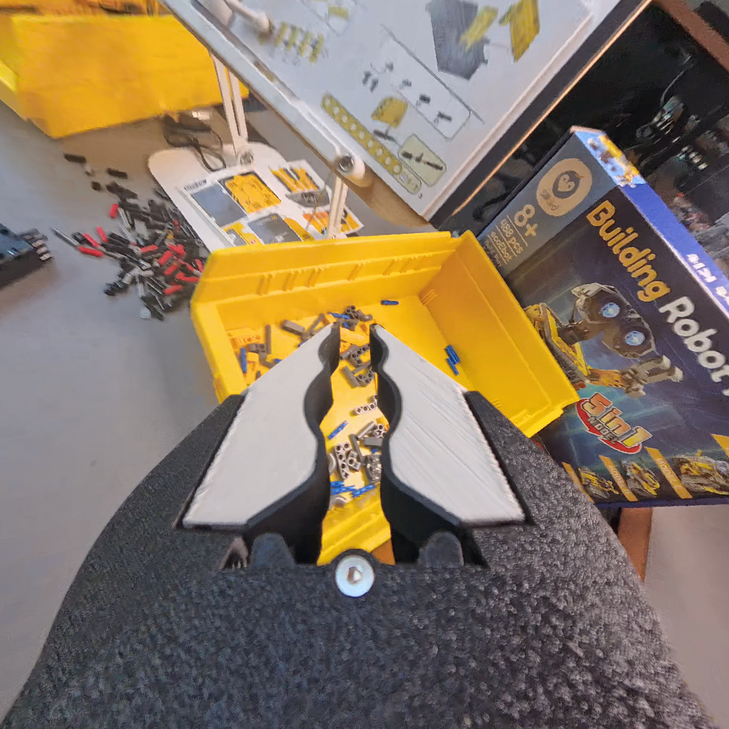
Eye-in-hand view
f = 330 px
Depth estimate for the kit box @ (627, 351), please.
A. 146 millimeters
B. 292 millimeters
B

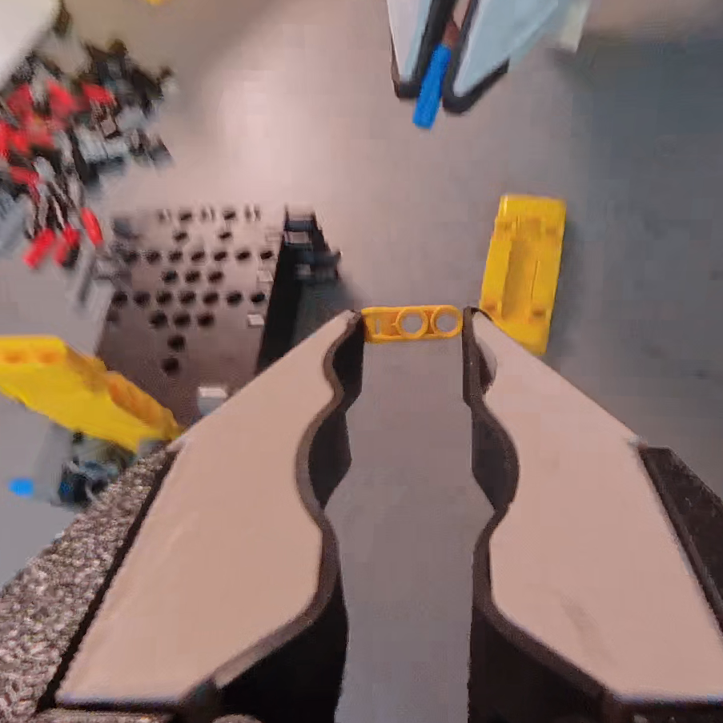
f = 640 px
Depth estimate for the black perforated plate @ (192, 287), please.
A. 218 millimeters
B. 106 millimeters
A

